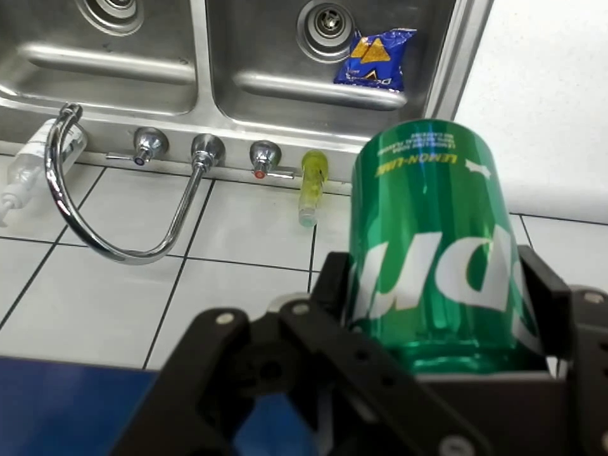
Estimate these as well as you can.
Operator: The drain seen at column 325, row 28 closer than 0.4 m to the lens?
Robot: nope
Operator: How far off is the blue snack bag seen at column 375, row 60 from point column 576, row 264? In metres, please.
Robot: 0.517 m
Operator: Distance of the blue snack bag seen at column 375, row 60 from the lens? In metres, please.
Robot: 0.770 m
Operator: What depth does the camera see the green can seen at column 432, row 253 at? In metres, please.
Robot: 0.129 m
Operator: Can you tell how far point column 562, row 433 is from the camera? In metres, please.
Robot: 0.078 m
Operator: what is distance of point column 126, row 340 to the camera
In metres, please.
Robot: 0.653 m
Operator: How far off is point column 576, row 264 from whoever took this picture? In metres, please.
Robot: 0.811 m
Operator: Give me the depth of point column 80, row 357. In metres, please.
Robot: 0.630 m
